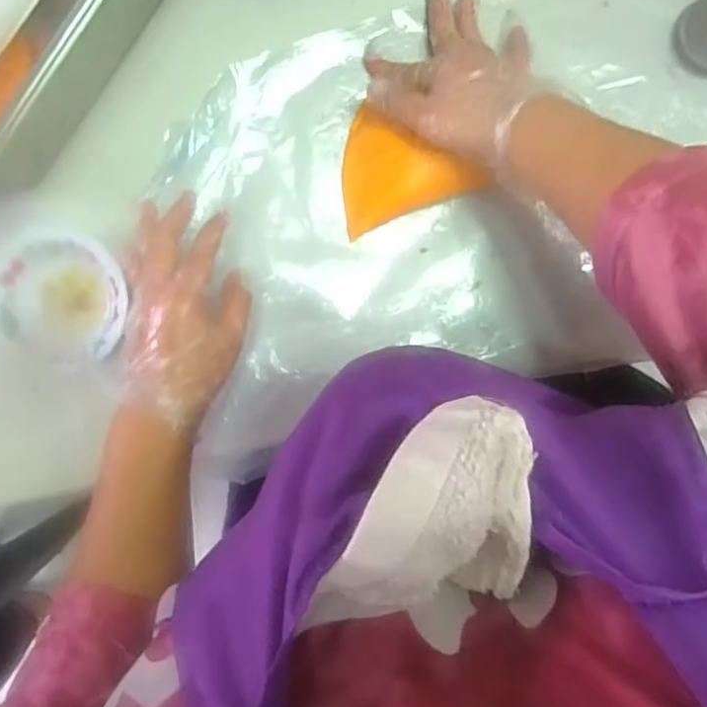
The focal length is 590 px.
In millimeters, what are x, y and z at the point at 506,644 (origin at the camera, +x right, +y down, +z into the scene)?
(43, 88, 192)

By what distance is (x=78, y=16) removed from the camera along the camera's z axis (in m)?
0.350

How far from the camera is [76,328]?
50.3cm

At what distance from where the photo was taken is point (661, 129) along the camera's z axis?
519mm

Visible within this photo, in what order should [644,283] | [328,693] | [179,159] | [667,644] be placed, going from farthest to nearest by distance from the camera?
1. [179,159]
2. [644,283]
3. [328,693]
4. [667,644]

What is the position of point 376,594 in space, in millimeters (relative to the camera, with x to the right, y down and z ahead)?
(5, 82, 208)

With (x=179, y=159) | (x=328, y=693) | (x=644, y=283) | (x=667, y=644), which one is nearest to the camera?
(x=667, y=644)

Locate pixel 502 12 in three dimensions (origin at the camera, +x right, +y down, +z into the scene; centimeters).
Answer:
(11.1, -27.2, 49.8)

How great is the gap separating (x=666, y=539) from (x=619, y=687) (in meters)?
0.043

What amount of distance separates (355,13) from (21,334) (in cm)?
39.9

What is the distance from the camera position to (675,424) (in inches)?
8.96

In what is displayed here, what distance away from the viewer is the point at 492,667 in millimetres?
184

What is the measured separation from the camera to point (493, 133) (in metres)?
0.414

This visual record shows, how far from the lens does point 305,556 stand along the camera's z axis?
18.3cm

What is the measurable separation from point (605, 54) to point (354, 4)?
0.202m

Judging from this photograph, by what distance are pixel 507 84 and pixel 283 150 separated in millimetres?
179

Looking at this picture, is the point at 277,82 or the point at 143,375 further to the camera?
the point at 277,82

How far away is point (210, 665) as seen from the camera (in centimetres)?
19.8

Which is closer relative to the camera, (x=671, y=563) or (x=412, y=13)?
(x=671, y=563)

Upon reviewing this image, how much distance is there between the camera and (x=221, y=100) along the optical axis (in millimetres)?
485

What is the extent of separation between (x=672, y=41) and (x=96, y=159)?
47.2 centimetres

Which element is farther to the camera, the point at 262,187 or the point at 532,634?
the point at 262,187

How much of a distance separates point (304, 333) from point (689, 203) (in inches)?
11.13
